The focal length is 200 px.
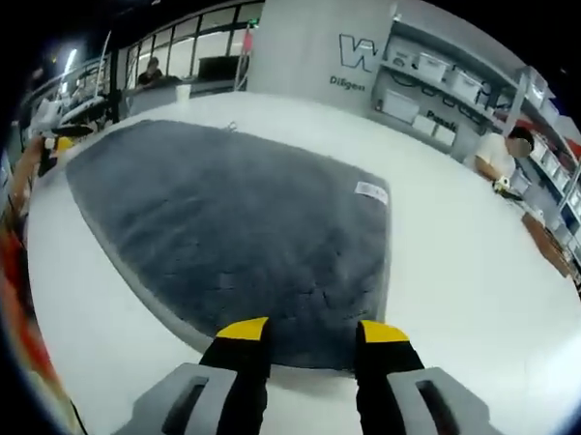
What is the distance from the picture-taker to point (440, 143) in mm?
1650

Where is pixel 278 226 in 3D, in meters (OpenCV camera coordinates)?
(-0.011, 0.009, 0.192)

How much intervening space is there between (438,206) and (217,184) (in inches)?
14.50

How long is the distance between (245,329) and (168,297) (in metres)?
0.077

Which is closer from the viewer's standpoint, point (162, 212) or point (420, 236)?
point (162, 212)

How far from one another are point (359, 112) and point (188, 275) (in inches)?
107.20

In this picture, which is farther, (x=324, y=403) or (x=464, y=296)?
(x=464, y=296)

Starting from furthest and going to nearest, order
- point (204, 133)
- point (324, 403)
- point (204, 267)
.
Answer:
1. point (204, 133)
2. point (204, 267)
3. point (324, 403)

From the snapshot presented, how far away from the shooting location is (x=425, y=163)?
0.513 metres

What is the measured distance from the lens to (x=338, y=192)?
253mm

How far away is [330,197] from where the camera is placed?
0.791ft

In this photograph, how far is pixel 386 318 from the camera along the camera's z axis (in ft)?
0.452

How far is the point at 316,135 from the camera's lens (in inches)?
18.54

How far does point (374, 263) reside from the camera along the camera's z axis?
169 mm

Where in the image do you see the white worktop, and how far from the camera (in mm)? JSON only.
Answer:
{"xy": [470, 277], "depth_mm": 179}

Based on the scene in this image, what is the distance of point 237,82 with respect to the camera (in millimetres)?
2368

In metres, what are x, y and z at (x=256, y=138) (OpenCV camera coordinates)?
(-0.065, -0.149, 0.364)

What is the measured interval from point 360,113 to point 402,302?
2.671m
